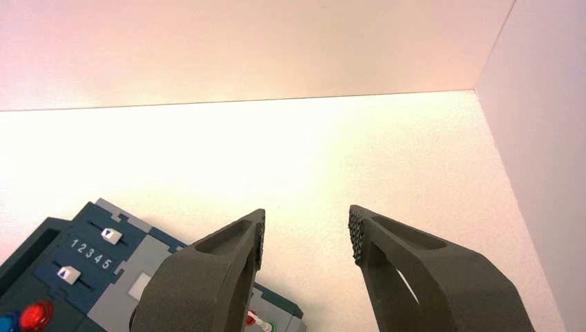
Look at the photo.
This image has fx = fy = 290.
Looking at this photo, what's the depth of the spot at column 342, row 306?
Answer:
approximately 35.9 cm
